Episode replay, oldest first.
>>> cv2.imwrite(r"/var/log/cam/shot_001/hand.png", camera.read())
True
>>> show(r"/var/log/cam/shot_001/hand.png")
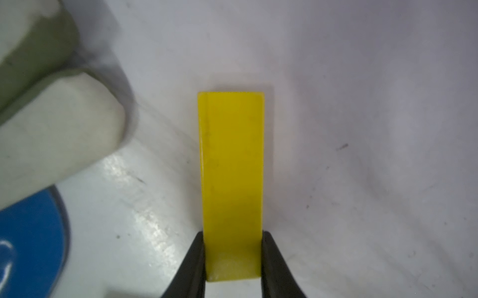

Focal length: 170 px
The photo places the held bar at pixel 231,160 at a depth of 0.08 metres.
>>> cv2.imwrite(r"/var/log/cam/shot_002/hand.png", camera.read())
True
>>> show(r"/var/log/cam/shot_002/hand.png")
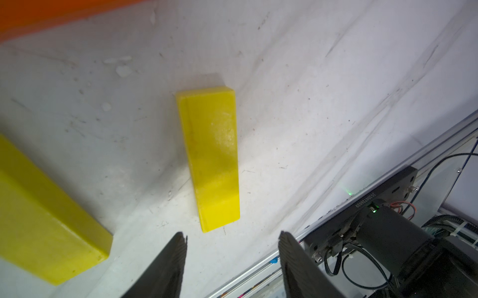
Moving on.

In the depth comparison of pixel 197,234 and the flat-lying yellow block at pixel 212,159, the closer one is the flat-lying yellow block at pixel 212,159.
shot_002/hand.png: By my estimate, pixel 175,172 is 0.11 metres from the camera.
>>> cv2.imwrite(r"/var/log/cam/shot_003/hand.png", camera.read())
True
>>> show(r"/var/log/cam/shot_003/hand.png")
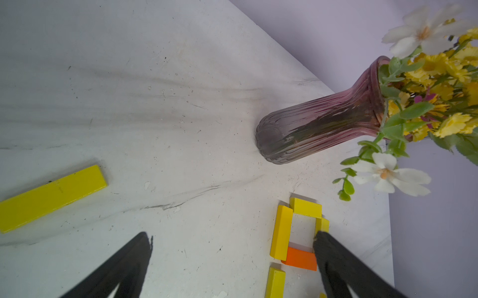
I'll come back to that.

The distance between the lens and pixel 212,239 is 0.28 metres.
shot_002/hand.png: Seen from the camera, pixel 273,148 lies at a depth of 0.13 metres.
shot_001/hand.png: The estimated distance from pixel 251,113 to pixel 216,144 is 0.02 metres.
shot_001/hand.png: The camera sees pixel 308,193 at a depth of 0.11 metres.
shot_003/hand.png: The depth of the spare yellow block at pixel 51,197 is 0.19 metres.
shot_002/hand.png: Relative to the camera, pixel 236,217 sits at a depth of 0.13 metres.
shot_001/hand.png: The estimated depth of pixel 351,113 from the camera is 0.10 metres.
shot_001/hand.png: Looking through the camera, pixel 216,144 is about 0.08 metres away.
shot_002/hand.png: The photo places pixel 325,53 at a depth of 0.11 metres.
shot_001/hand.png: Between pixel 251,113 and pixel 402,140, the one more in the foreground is pixel 251,113.
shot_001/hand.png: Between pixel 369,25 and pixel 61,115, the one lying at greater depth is pixel 369,25.
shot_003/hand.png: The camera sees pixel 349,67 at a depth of 0.49 metres.
